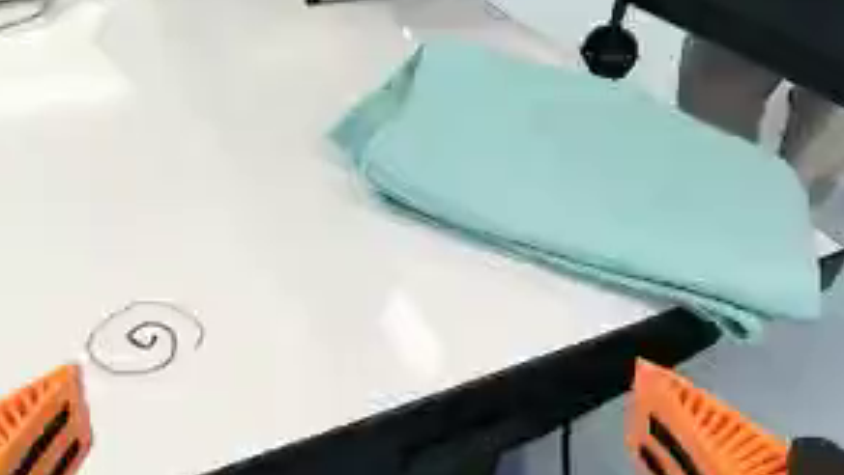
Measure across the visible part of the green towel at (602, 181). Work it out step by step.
Physical size ≈ 27.8 cm
Edges: (370, 95), (816, 260)
Size in pixels = √((816 − 370)² + (260 − 95)²) = 476 px
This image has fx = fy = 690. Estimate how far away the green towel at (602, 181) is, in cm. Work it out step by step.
Depth = focal length × physical size ÷ size in pixels = 690 × 27.8 ÷ 476 = 40.3 cm
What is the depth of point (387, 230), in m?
0.381
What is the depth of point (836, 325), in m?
1.376
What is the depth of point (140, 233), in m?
0.378
